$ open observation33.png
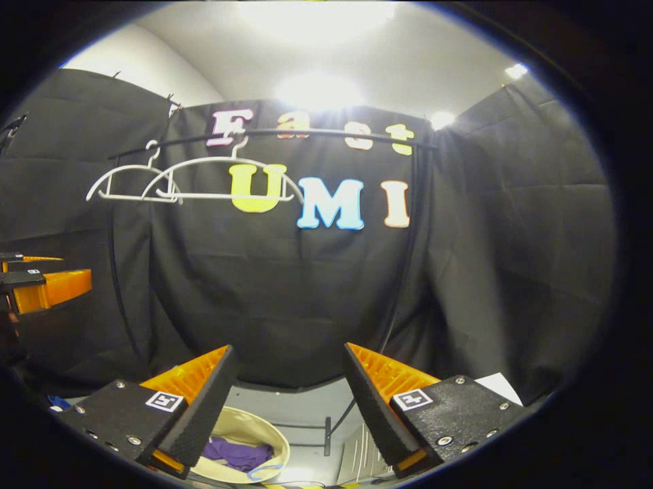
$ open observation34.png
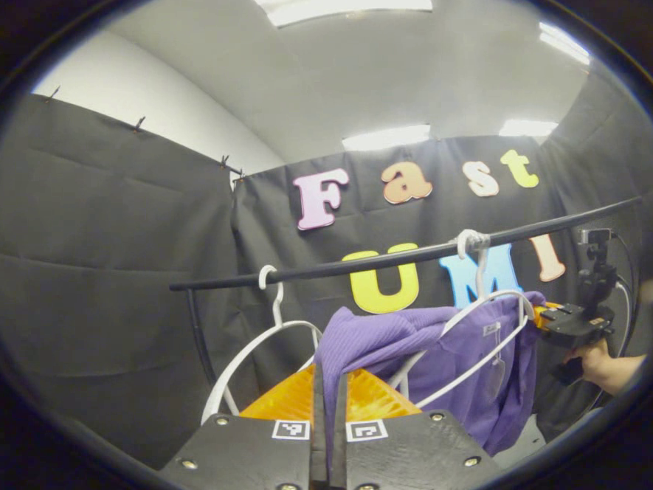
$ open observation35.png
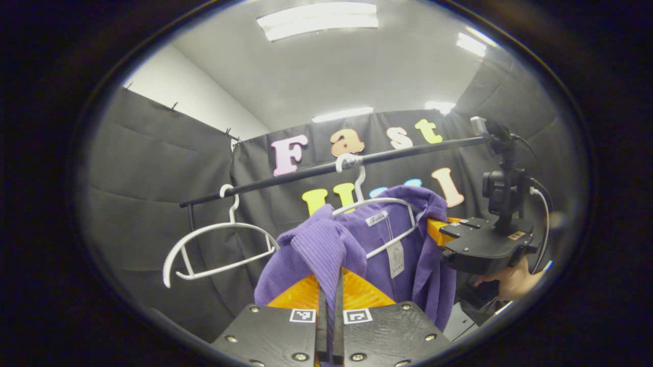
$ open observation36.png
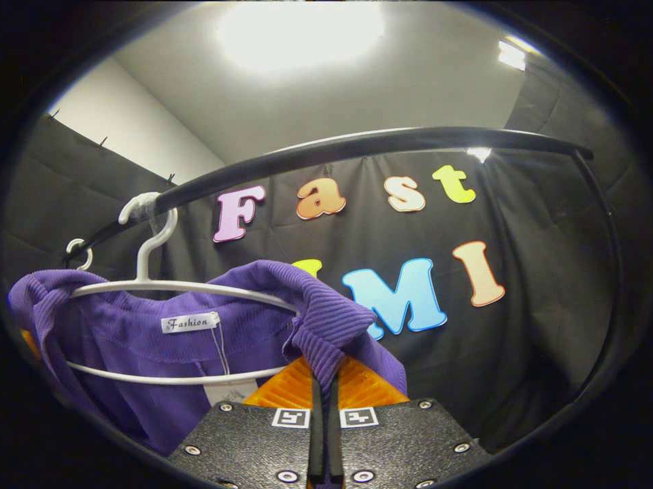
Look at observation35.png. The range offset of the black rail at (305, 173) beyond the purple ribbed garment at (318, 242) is fifteen centimetres.
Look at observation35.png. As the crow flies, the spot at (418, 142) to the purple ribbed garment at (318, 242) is one hundred twenty-one centimetres.
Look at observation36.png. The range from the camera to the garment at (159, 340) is twelve centimetres.
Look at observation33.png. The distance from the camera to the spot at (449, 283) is ninety-three centimetres.
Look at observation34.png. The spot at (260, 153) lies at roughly two hundred twenty-five centimetres from the camera.
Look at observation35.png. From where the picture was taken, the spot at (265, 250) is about eighty-five centimetres away.
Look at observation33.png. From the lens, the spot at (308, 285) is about one hundred twelve centimetres away.
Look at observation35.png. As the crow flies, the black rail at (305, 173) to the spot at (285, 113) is two hundred sixty-six centimetres.
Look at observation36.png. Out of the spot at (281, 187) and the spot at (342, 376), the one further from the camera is the spot at (281, 187).
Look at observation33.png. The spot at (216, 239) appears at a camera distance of one hundred three centimetres.
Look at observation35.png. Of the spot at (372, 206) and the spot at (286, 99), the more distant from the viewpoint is the spot at (286, 99).
